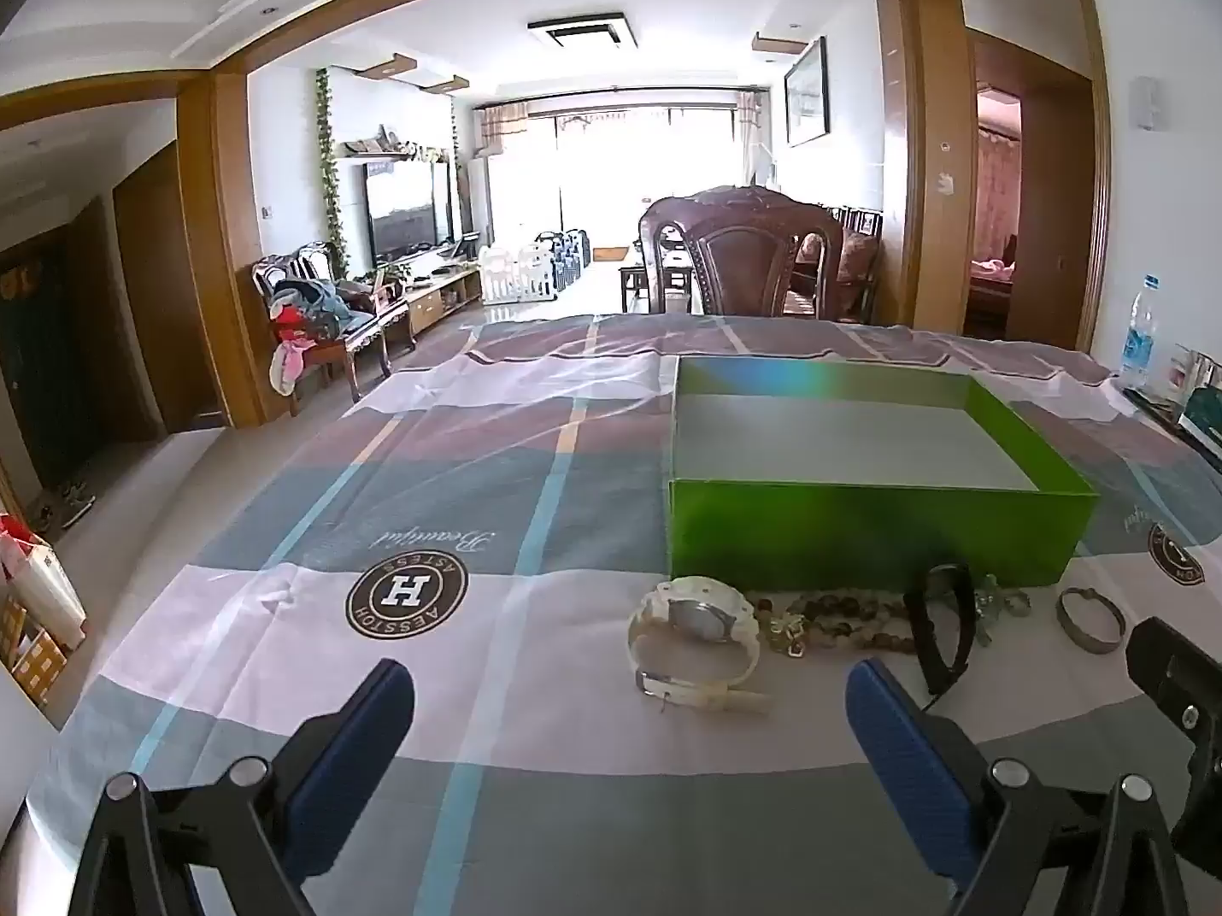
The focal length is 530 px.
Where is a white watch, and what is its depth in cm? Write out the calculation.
Pixel: (705, 608)
Edges: (688, 577), (698, 707)
Size in the image = √((698 - 688)² + (707 - 577)²) = 130 px
True size ≈ 6.1 cm
Distance = focal length · true size / size in the image = 530 · 6.1 / 130 = 24.9 cm
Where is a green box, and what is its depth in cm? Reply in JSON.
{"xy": [995, 500], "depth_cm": 23.7}
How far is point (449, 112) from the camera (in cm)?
414.7
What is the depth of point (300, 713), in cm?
22.1
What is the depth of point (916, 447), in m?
0.421
